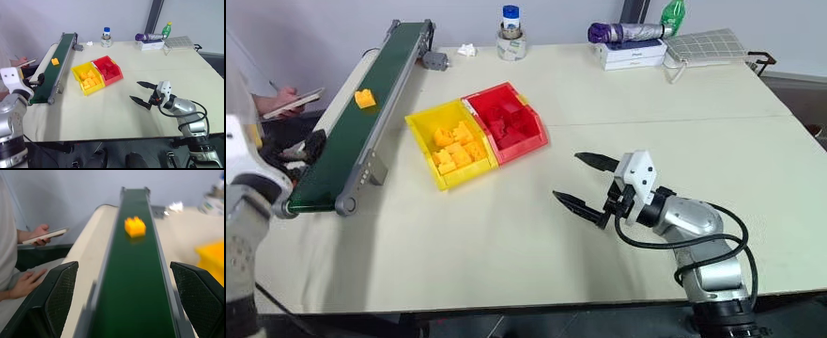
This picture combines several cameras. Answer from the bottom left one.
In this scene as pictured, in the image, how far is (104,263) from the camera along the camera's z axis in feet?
0.628

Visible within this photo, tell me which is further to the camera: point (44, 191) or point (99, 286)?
point (44, 191)

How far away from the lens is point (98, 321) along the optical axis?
124 millimetres

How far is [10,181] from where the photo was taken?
0.789 meters

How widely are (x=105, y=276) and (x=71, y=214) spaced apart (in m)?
0.767

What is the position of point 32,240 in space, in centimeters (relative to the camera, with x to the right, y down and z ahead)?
(-32.1, -5.6, 55.5)

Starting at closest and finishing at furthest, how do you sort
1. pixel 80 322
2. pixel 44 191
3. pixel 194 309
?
1. pixel 194 309
2. pixel 80 322
3. pixel 44 191

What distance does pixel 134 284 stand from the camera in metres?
0.160

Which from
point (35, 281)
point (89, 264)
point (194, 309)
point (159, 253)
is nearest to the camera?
point (194, 309)

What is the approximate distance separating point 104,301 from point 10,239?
574mm

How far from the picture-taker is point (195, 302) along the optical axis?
0.246 ft

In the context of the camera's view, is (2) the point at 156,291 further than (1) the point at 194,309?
Yes

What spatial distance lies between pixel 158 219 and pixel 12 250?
586mm

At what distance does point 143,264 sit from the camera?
0.188 m

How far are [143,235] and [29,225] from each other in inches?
35.72

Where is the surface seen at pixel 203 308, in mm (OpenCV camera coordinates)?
(46, 27, 68)

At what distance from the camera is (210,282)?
0.220ft

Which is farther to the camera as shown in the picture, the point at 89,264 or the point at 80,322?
the point at 89,264

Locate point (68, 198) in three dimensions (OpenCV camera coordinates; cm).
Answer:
(-25.0, -33.0, 80.5)

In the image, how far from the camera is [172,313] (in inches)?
4.99

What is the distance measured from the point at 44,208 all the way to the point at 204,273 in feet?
3.107

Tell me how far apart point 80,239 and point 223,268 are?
32.4 cm

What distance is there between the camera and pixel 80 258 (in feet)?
1.079
